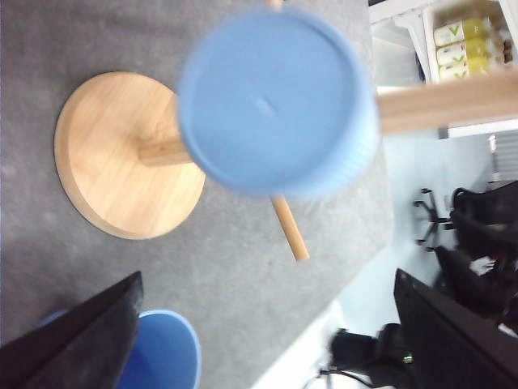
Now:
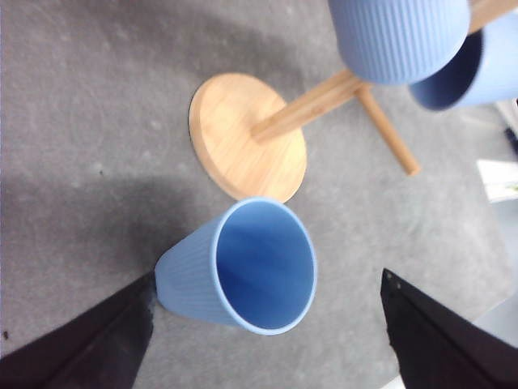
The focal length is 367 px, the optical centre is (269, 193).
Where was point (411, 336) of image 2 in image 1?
on the gripper
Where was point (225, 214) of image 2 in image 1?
hidden
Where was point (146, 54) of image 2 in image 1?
out of view
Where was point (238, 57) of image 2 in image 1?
[121, 45]
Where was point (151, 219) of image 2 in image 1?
[13, 294]
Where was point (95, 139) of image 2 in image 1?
out of view
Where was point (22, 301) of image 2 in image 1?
out of view
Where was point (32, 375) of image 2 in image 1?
on the gripper
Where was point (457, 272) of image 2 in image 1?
[345, 239]
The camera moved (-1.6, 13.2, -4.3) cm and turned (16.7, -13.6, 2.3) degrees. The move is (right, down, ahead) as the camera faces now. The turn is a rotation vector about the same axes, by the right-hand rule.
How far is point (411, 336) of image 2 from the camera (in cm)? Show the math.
Same point in image 1: it moves with the camera, so can't triangulate
Depth ≈ 10.0 cm
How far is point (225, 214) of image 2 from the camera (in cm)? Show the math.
Same point in image 1: hidden, so can't triangulate
Depth ≈ 21.9 cm
